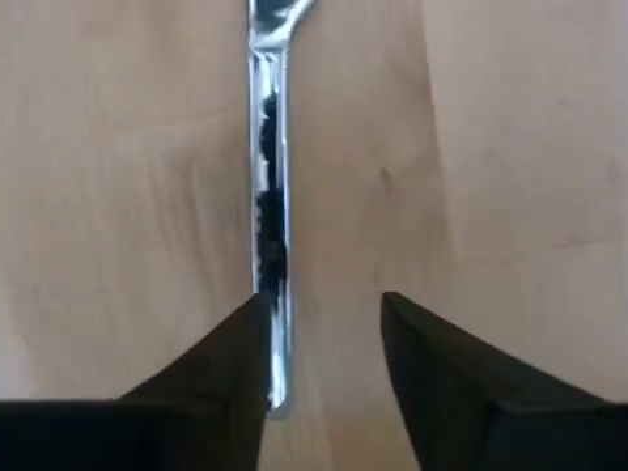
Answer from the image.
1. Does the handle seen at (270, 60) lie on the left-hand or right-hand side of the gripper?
left
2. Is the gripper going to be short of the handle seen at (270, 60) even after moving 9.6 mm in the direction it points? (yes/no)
Yes.
